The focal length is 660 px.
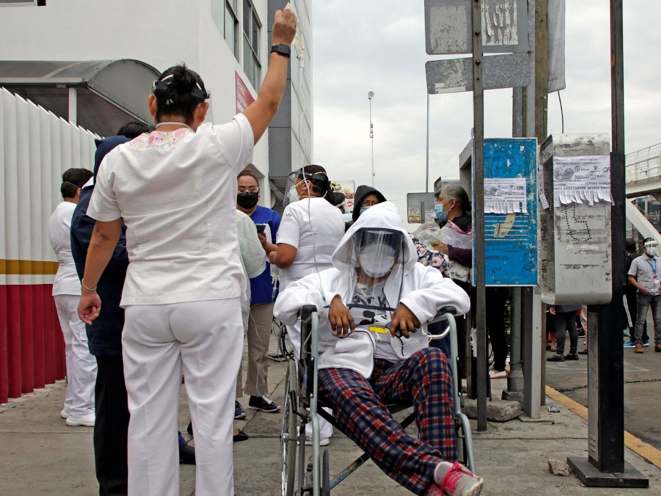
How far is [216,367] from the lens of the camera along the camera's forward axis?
253 centimetres

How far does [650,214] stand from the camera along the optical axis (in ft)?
169

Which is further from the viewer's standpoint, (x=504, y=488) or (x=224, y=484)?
(x=504, y=488)

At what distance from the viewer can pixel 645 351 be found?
33.3ft

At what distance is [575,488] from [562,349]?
6.02 metres

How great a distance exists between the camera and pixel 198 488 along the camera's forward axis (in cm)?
254

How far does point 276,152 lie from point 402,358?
18.3 meters

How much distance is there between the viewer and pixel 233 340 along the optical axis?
2.57m

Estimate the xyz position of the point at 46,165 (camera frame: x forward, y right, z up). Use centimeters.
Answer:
(604, -252, 73)

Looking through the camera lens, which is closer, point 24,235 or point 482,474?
point 482,474

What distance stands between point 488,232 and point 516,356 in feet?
4.01

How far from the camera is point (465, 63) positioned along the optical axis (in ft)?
15.6

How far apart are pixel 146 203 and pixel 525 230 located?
3.18m

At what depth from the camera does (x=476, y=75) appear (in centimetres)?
461

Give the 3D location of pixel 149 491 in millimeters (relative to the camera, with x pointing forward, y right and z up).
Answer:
(2580, -694, -935)

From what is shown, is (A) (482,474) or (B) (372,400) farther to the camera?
(A) (482,474)

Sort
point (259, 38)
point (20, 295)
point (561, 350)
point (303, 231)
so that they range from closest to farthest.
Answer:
point (303, 231)
point (20, 295)
point (561, 350)
point (259, 38)

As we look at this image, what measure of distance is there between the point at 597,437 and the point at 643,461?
641 mm

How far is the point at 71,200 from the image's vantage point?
502 cm

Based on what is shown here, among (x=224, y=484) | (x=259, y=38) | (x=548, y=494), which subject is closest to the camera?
(x=224, y=484)

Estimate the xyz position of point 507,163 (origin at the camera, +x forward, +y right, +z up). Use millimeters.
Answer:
(4815, 1299, 618)

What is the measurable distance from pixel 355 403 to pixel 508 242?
8.33 ft

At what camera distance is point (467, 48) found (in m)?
4.69
